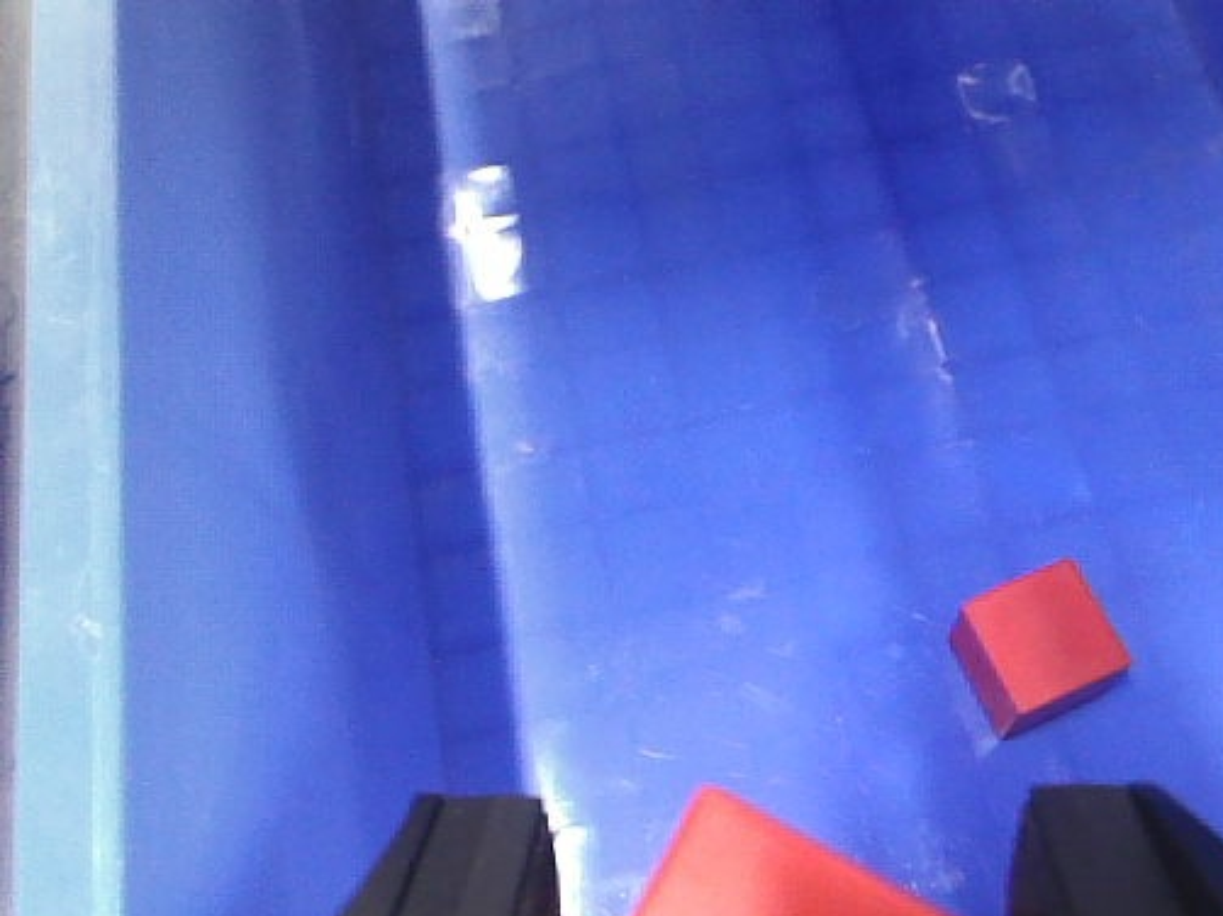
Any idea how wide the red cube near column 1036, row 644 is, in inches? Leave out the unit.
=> 1.7
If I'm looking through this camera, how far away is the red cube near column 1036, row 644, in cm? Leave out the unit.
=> 35.2
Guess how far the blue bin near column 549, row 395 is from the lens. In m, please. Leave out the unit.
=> 0.410
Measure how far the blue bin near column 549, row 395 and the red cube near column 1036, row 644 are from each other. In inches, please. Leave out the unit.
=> 7.2
